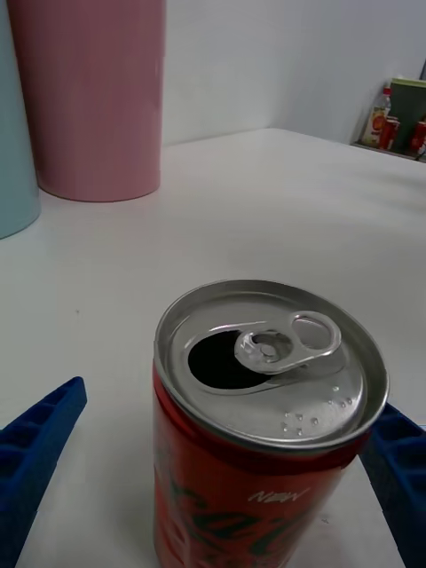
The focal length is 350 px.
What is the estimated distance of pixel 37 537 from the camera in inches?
5.13

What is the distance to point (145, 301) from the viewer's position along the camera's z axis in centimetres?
25.7

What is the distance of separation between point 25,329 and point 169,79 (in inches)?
19.83

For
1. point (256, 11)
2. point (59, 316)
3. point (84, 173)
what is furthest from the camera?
point (256, 11)

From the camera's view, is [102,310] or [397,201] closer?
[102,310]

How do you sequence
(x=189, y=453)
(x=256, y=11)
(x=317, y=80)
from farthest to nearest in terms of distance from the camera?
(x=317, y=80), (x=256, y=11), (x=189, y=453)

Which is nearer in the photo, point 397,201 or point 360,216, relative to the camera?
point 360,216

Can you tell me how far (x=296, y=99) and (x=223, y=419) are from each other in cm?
100.6

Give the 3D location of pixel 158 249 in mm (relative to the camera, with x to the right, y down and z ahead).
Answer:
(-49, -33, 322)

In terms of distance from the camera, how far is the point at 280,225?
39.0cm

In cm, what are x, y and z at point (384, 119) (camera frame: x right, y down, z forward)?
(68.0, -65.5, 135.9)

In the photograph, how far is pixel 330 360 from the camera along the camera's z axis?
7.9 centimetres

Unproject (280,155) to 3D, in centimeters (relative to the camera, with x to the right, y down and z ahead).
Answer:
(12.7, -24.2, 64.7)

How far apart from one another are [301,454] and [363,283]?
0.884 feet

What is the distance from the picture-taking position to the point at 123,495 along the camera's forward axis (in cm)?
14.5

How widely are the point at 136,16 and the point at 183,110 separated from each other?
0.308m

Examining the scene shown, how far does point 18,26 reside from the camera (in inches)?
11.88

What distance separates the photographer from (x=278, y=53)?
75.5 cm

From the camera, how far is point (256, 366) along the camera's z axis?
7.7 cm

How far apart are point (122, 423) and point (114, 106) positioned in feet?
1.009

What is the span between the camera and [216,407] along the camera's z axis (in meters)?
0.067

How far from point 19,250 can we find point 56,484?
0.218m

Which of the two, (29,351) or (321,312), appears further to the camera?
(29,351)
